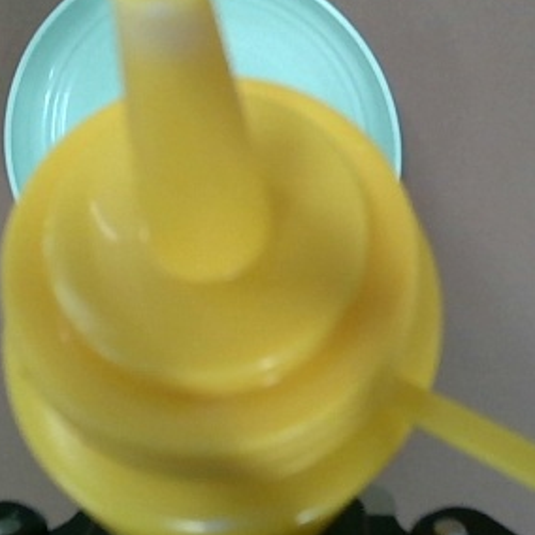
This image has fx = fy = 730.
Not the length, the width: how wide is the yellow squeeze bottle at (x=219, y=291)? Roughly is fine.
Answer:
It measures about 3 inches.
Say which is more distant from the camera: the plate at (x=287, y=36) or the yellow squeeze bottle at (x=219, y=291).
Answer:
The plate is farther.
